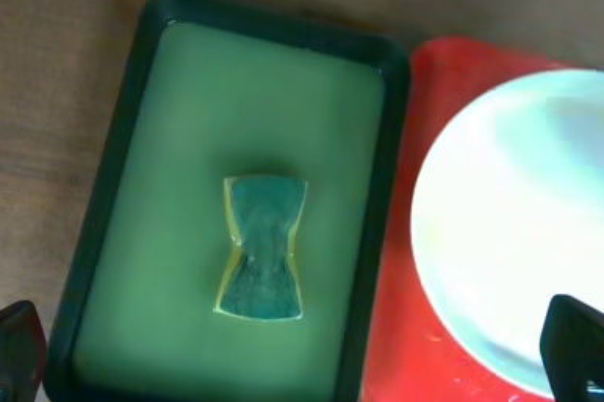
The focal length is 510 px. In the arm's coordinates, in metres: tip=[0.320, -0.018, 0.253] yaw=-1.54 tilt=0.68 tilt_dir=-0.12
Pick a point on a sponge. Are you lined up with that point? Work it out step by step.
Sponge: pixel (262, 249)
Spot straight below the gripper: (251, 279)
Offset right in the image ≈ 0.007 m
Offset up in the image ≈ 0.019 m
Image right, in the arm's axes = (cos(yaw), sin(yaw)) = (cos(-1.54), sin(-1.54)) = (0.031, -1.000)
Image up, in the arm's axes = (-sin(yaw), cos(yaw)) = (1.000, 0.031)
Move = offset right × image right + offset up × image up = 0.007 × (0.031, -1.000) + 0.019 × (1.000, 0.031) = (0.019, -0.006) m
New position = tip + move = (0.320, -0.018) + (0.019, -0.006) = (0.339, -0.024) m
Length of the move = √(0.019² + (-0.006)²) = 0.01992 m
Lined up (within 0.02 m)? 0.01992 < 0.02, so yes
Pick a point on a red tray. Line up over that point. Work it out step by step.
Red tray: pixel (398, 335)
Spot straight below the gripper: (251, 279)
Offset right in the image ≈ 0.104 m
Offset up in the image ≈ -0.038 m
Image right, in the arm's axes = (cos(yaw), sin(yaw)) = (cos(-1.54), sin(-1.54)) = (0.031, -1.000)
Image up, in the arm's axes = (-sin(yaw), cos(yaw)) = (1.000, 0.031)
Move = offset right × image right + offset up × image up = 0.104 × (0.031, -1.000) + (-0.038) × (1.000, 0.031) = (-0.035, -0.105) m
New position = tip + move = (0.320, -0.018) + (-0.035, -0.105) = (0.285, -0.123) m
Length of the move = √((-0.035)² + (-0.105)²) = 0.111 m
Lined up before moving (within 0.02 m)? 0.111 ≥ 0.02, so no
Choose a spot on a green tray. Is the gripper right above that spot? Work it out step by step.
Green tray: pixel (100, 243)
Spot straight below the gripper: (251, 279)
Offset right in the image ≈ -0.098 m
Offset up in the image ≈ 0.022 m
Image right, in the arm's axes = (cos(yaw), sin(yaw)) = (cos(-1.54), sin(-1.54)) = (0.031, -1.000)
Image up, in the arm's axes = (-sin(yaw), cos(yaw)) = (1.000, 0.031)
Move = offset right × image right + offset up × image up = -0.098 × (0.031, -1.000) + 0.022 × (1.000, 0.031) = (0.019, 0.099) m
New position = tip + move = (0.320, -0.018) + (0.019, 0.099) = (0.339, 0.081) m
Length of the move = √(0.019² + 0.099²) = 0.101 m
Lined up (within 0.02 m)? 0.101 ≥ 0.02, so no
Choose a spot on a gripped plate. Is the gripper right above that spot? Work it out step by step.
Gripped plate: pixel (579, 227)
Spot straight below the gripper: (251, 279)
Offset right in the image ≈ 0.182 m
Offset up in the image ≈ 0.031 m
Image right, in the arm's axes = (cos(yaw), sin(yaw)) = (cos(-1.54), sin(-1.54)) = (0.031, -1.000)
Image up, in the arm's axes = (-sin(yaw), cos(yaw)) = (1.000, 0.031)
Move = offset right × image right + offset up × image up = 0.182 × (0.031, -1.000) + 0.031 × (1.000, 0.031) = (0.037, -0.181) m
New position = tip + move = (0.320, -0.018) + (0.037, -0.181) = (0.357, -0.199) m
Length of the move = √(0.037² + (-0.181)²) = 0.185 m
Lined up (within 0.02 m)? 0.185 ≥ 0.02, so no
